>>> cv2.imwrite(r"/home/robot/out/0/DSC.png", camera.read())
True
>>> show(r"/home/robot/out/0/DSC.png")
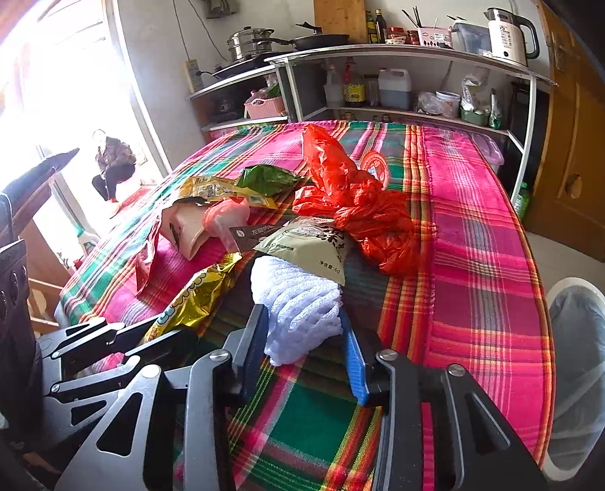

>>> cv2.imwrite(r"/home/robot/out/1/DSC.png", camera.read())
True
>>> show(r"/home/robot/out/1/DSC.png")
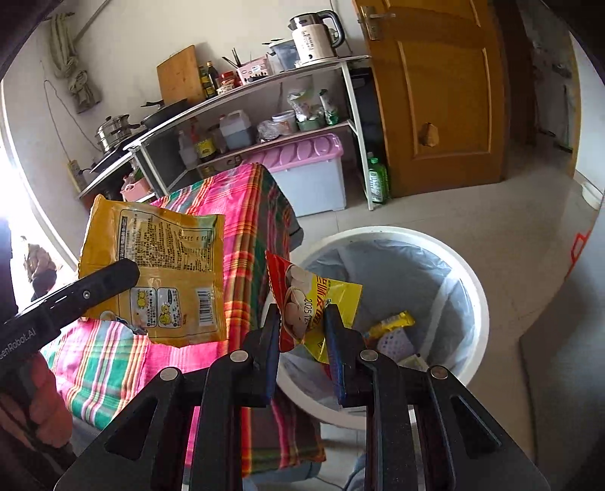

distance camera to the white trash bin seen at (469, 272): 207 mm
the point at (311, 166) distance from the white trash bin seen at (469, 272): 879 mm
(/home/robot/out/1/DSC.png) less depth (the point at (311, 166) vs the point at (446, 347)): The point at (446, 347)
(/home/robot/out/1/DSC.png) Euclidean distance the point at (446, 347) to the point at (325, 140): 1113 mm
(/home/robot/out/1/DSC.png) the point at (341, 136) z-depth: 1188 mm
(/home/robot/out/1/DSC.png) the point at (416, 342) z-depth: 309 mm
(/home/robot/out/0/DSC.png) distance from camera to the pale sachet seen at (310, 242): 138 mm
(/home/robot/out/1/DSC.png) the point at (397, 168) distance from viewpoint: 1004 mm
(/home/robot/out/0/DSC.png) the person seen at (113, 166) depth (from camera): 1606 mm
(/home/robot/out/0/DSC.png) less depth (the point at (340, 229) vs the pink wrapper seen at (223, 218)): The point at (340, 229)
